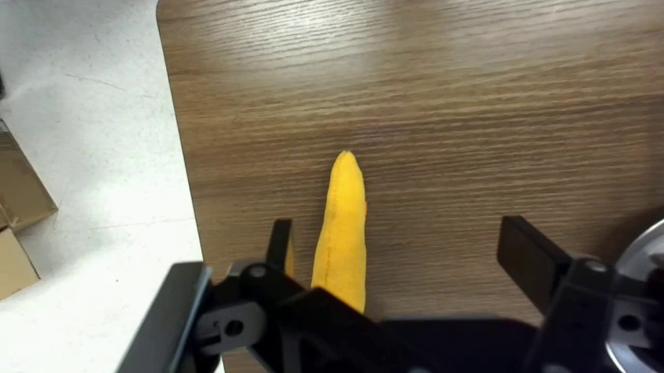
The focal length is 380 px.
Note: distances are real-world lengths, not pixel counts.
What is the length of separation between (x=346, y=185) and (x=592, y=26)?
17.6 cm

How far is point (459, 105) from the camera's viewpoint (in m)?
0.245

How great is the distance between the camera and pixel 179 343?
0.085m

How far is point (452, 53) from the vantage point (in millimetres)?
239

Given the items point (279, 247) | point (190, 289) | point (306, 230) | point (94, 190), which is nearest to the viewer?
point (190, 289)

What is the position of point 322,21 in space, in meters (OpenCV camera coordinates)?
(-0.006, -0.106, 0.241)

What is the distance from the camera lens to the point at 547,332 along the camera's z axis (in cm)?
8.1

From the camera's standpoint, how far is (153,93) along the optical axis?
964mm

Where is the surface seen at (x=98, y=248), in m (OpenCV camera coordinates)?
(-0.667, 0.174, 1.082)

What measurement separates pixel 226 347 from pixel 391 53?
0.197m

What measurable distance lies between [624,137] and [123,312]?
1.256 meters

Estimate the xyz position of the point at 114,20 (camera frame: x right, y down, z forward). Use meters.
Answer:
(-0.537, -0.411, 0.936)

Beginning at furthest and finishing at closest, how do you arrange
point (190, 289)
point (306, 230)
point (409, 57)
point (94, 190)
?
point (94, 190)
point (306, 230)
point (409, 57)
point (190, 289)

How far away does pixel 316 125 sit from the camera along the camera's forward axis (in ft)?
0.838

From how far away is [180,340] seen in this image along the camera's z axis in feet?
0.284

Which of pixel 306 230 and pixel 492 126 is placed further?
pixel 306 230

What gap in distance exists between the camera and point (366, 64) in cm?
24.4

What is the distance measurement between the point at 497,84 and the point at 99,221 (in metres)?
1.127

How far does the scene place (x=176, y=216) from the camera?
1032 mm

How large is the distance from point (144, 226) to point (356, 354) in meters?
1.107

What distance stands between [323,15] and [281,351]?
0.207 metres

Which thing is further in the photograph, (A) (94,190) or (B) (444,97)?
(A) (94,190)
